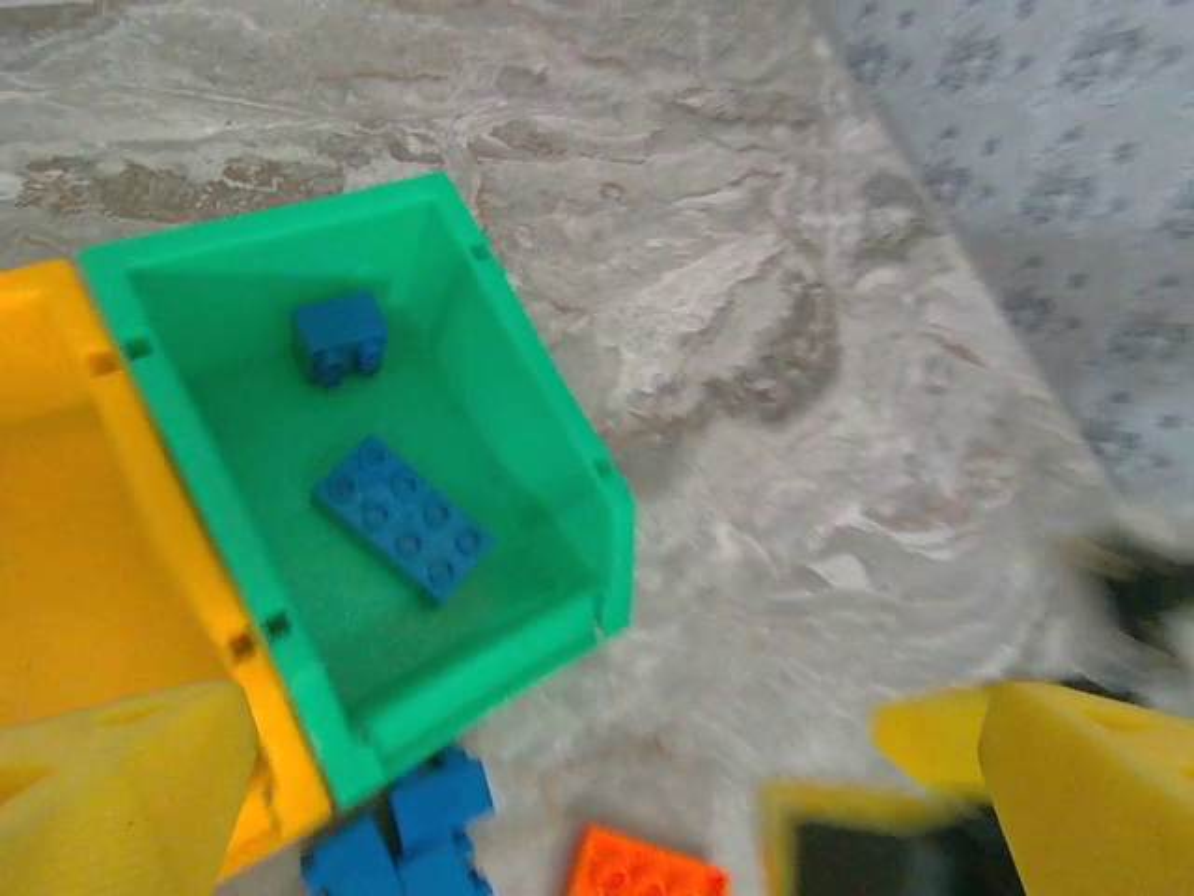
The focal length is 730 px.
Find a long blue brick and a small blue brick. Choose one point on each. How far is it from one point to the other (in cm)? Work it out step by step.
Long blue brick: at (402, 519), depth ≈ 27.6 cm
Small blue brick: at (340, 336), depth ≈ 27.7 cm
Offset in the image plane ≈ 7.3 cm
Depth offset = 27.7 - 27.6 = 0.1 cm
Straight-line distance = √(offset in the image plane² + depth offset²) = √(7.3² + 0.1²) = 7.3 cm
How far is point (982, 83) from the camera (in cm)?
51.6
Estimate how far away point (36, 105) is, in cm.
29.4
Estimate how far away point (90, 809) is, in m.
0.067
